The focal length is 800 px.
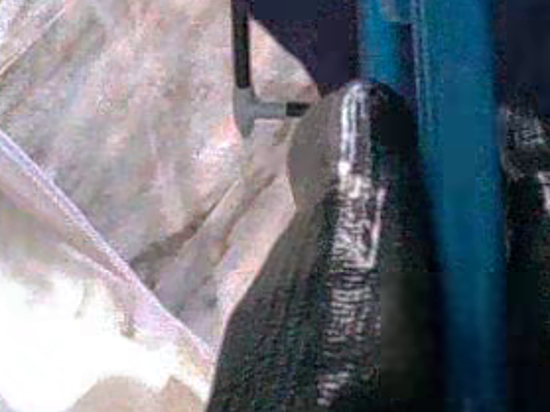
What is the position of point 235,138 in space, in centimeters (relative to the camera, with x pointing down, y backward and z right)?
(-7.0, -84.1, -4.0)

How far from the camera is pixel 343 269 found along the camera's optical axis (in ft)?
0.206

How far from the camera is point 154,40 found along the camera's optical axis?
0.891 m

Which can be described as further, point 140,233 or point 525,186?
point 140,233

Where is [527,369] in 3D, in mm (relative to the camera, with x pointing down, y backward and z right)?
(13, -63, 20)

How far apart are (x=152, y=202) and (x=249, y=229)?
10.0 cm

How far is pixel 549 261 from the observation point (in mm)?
62

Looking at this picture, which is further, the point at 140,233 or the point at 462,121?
the point at 140,233

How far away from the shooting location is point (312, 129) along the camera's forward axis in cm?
7.8

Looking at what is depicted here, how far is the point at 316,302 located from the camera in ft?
0.202

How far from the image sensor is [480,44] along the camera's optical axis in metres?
0.067

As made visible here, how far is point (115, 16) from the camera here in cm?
90.6

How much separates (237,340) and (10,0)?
3.073 feet

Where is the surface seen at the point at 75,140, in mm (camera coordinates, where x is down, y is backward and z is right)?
(-69, -850, -202)

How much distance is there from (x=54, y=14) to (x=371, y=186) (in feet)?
2.969

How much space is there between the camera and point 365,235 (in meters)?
0.065

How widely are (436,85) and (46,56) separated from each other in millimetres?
875

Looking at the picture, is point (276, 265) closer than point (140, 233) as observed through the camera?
Yes

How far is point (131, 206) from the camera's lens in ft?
2.687

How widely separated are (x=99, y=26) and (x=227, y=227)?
28.2 cm

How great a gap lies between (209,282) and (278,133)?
0.169 m
